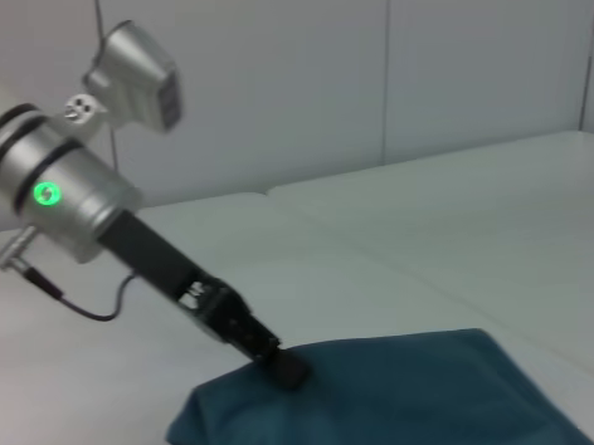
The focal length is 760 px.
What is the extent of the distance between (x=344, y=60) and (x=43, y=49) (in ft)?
1.241

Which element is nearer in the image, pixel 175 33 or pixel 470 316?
pixel 470 316

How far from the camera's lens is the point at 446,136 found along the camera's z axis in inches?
45.43

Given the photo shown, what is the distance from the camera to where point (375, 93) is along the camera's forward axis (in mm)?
1071

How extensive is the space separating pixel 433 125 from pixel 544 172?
0.591 ft

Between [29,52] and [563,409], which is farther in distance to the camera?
[29,52]

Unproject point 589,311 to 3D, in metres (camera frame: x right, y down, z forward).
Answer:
(0.254, 0.077, 0.649)

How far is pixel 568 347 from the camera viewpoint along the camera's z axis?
590mm

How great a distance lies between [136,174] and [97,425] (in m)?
0.481

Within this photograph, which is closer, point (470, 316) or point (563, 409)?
point (563, 409)

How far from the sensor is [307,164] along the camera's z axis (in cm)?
106.2

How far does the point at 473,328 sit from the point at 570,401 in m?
0.120

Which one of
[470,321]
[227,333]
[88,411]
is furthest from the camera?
[470,321]

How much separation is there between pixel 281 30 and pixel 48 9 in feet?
0.904

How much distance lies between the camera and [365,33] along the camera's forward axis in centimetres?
102.9

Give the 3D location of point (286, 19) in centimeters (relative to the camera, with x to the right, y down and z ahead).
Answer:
(-1.3, -25.4, 97.2)

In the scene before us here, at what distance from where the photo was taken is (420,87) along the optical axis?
1.101 m

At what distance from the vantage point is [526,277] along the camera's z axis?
72.0cm

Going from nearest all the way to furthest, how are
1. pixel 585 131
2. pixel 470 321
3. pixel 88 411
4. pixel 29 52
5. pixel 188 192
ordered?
pixel 88 411 < pixel 470 321 < pixel 29 52 < pixel 188 192 < pixel 585 131

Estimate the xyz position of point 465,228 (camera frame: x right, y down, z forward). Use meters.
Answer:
(0.191, 0.006, 0.857)

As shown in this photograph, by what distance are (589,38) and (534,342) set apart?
766 mm

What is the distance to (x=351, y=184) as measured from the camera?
1.029 m

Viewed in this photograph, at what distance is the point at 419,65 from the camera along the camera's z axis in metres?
1.087
